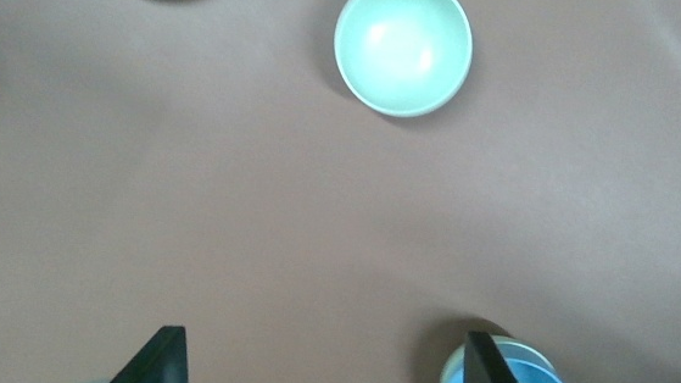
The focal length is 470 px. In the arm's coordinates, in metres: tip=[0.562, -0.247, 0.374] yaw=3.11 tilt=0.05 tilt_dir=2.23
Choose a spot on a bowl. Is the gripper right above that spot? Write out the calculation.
Bowl: at (402, 43)
Going straight down, the gripper lands at: (337, 190)
Error right in the picture ≈ 0.075 m
Error up in the picture ≈ 0.160 m
Picture right, in the arm's axes = (cos(yaw), sin(yaw)) = (cos(3.11), sin(3.11)) = (-1.000, 0.032)
Picture up, in the arm's axes = (-sin(yaw), cos(yaw)) = (-0.032, -1.000)
Move = error right * picture right + error up * picture up = 0.075 * (-1.000, 0.032) + 0.160 * (-0.032, -1.000) = (-0.080, -0.158) m
Goal = tip + move = (0.562, -0.247) + (-0.080, -0.158) = (0.482, -0.405) m
Length of the move = sqrt((-0.080)^2 + (-0.158)^2) = 0.177 m
Lined up (within 0.02 m)? 0.177 >= 0.02, so no
